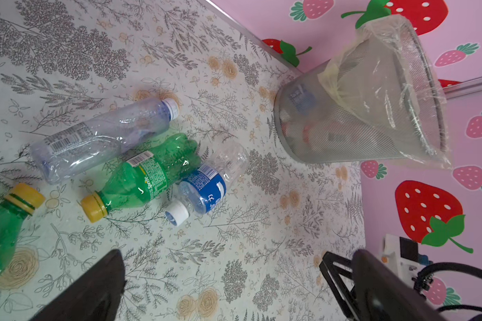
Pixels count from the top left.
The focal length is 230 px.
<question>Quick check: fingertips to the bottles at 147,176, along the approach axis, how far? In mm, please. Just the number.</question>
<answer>186</answer>
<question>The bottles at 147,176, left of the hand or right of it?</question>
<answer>left</answer>
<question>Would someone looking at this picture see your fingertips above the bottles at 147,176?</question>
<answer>no</answer>
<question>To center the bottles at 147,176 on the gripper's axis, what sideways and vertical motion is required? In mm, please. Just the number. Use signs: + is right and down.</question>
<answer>(-117, 100)</answer>
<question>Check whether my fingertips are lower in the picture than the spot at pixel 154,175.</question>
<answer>yes</answer>
